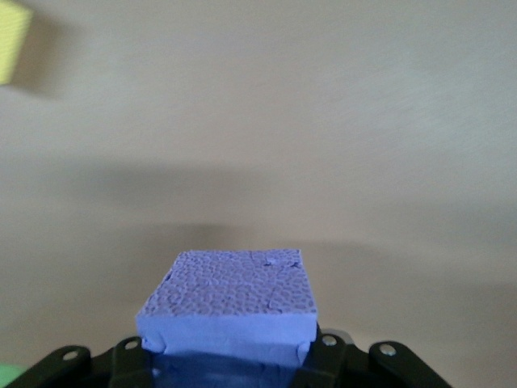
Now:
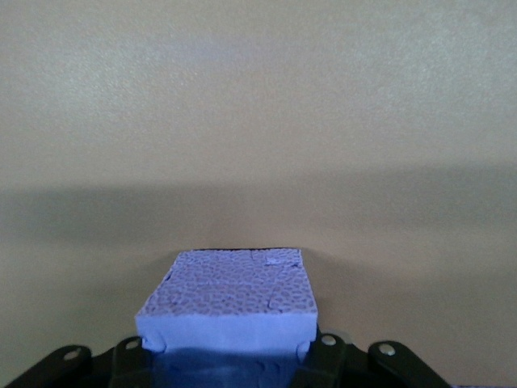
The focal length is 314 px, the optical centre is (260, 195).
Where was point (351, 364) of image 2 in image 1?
on the gripper
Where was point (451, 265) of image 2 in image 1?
[117, 326]
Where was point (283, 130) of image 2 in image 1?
[26, 236]
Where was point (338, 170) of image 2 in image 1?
[56, 263]
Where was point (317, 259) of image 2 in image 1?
[44, 310]
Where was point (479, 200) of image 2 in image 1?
[131, 293]
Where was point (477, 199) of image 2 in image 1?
[129, 292]
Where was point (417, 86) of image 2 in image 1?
[97, 226]
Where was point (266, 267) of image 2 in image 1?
moved
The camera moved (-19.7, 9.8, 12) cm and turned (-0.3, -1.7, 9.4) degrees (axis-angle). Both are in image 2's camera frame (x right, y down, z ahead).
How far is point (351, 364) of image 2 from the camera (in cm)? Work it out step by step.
In image 1: it moves with the camera, so can't triangulate
Depth by eye ≈ 10.5 cm
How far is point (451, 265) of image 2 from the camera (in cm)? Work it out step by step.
In image 1: (117, 326)
Lens distortion: small
With the camera's turn undone = (117, 326) rotated by (0.3, 1.7, -9.4) degrees = (151, 343)
Parallax in x = 151 - 451 = -300 px
Pixels from centre = 151 - 260 = -109 px
Depth = (focal length * move right - pixels from centre * move ahead) / parallax = (314 * (-19.7) - (-109) * 12) / (-300) = (-6185.8 - (-1308)) / (-300) = -4877.8 / (-300) = 16.3 cm
